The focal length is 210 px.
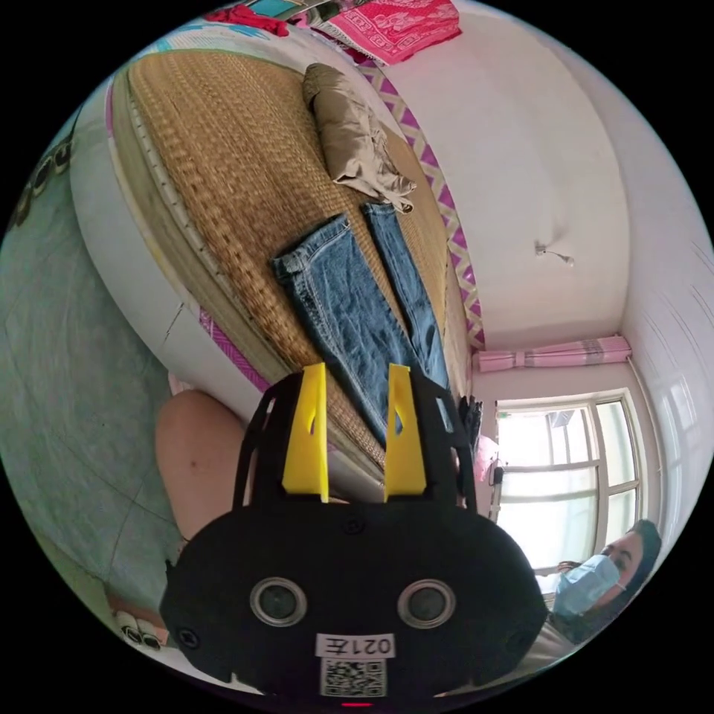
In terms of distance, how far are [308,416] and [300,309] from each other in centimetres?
10.1

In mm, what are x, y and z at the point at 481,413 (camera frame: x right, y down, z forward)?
(624, 256, 943)

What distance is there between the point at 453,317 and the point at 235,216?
3.805 ft

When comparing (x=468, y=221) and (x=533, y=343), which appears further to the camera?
(x=533, y=343)

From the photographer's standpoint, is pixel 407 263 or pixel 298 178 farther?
pixel 407 263

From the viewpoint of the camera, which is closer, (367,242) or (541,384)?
(367,242)

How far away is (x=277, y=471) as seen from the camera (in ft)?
0.212

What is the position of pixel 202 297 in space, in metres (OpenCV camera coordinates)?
(-0.106, -0.044, 0.115)

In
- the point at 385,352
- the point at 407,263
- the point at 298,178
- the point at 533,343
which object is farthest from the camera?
the point at 533,343

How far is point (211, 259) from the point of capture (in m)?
0.106

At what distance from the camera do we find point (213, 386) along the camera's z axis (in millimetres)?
262

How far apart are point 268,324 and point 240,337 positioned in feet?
0.076

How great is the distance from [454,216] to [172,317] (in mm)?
1982

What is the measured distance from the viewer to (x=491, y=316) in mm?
1929

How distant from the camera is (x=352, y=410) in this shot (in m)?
0.214

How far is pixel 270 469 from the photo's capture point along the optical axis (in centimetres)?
6.5

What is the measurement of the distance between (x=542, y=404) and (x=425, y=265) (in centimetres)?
207.1

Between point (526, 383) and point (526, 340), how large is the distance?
529 millimetres

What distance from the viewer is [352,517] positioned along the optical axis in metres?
0.048

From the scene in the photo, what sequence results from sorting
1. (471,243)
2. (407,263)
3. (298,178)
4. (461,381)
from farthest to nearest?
(471,243), (461,381), (407,263), (298,178)

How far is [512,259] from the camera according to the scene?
1453mm

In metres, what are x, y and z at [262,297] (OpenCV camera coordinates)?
(-0.067, -0.045, 0.134)

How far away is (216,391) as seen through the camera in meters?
0.277
